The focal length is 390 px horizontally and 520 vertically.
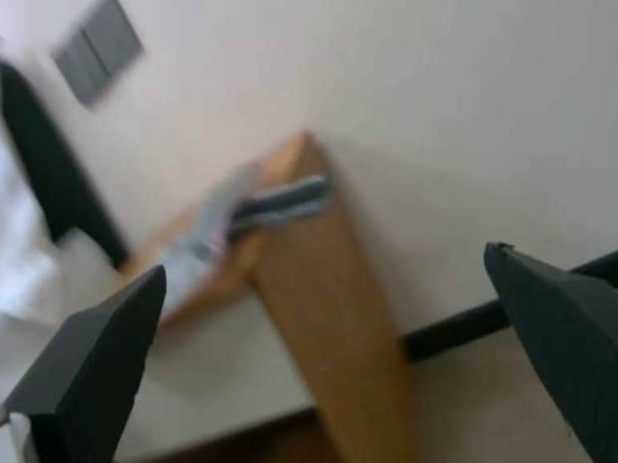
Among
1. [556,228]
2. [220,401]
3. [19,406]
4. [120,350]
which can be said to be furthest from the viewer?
[556,228]

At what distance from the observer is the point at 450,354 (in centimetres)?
79.4

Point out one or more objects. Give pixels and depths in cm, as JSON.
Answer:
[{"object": "bag", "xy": [210, 226], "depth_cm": 43.8}]

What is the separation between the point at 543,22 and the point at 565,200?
0.224 meters

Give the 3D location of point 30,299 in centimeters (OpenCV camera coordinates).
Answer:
(-46.4, 8.5, 63.2)

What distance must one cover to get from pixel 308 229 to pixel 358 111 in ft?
0.660

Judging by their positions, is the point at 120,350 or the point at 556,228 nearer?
the point at 120,350

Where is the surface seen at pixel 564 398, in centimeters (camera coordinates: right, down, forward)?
(6.0, 3.0, 9.4)

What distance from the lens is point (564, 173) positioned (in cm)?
63.8

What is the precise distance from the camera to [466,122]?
2.090 ft

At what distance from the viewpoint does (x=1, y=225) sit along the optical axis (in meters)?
0.682

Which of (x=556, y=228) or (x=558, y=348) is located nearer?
(x=558, y=348)

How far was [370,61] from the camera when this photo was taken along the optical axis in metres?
0.631

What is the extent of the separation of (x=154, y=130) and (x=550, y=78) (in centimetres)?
68.4

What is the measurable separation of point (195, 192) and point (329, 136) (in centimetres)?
29.2

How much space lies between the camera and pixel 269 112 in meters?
0.695

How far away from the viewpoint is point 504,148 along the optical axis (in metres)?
0.641

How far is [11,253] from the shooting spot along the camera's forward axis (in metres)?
0.678
